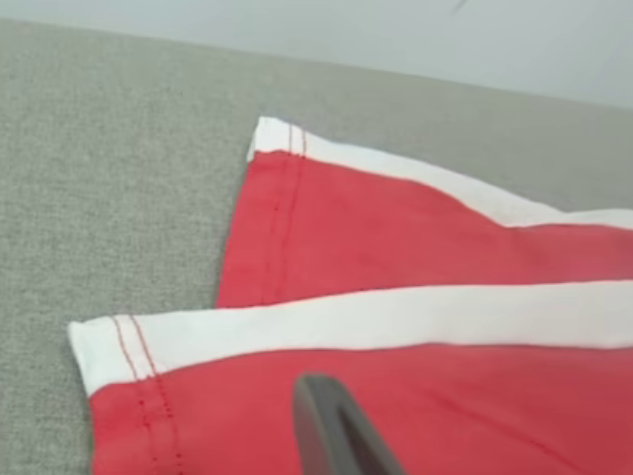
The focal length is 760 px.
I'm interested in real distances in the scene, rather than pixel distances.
Length of the straight line joining the spot at pixel [375, 174] and the spot at pixel [70, 452]?

~167 mm

How far away from the viewer does the spot at pixel [78, 138] sit?

~272 mm

I'd like the distance from the camera to the spot at pixel [434, 324].

~229 mm

How distant is the spot at pixel [460, 300] from the spot at pixel [78, 138]?

~143 mm

What's the distance from my viewpoint to the spot at pixel [243, 358]?

~197 mm

Estimate how far from the lens the spot at pixel [70, 452] is.

~164 mm

From the camera, how far is the spot at pixel [0, 379]?

~172 mm

